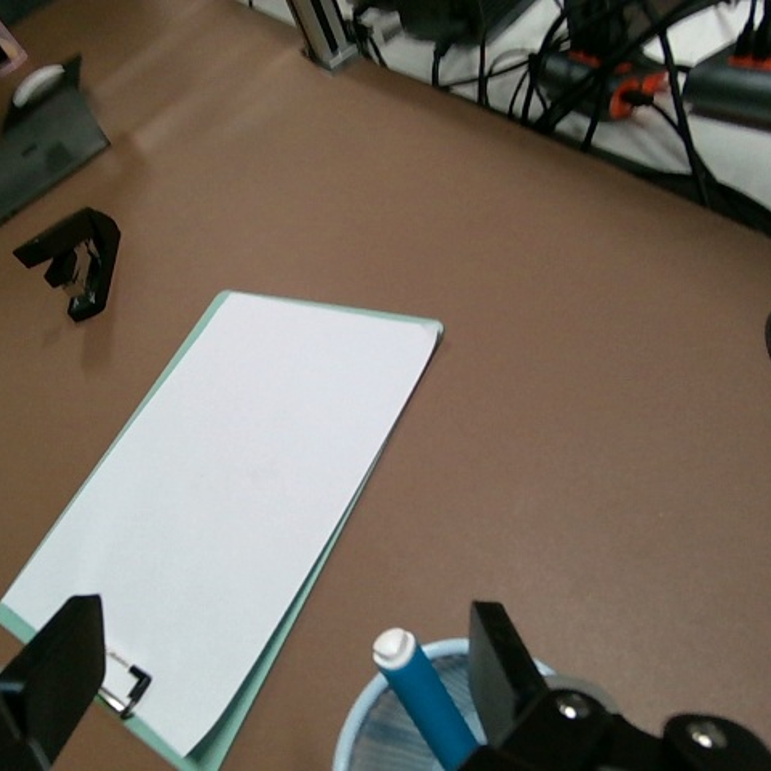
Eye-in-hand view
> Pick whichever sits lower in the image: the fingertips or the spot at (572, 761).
The spot at (572, 761).
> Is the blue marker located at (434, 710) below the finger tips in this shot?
Yes.
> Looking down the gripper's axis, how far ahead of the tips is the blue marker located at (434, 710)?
2.3 centimetres.
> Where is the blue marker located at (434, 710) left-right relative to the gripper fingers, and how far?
Right 4.3 centimetres.
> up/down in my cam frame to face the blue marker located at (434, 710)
Down.
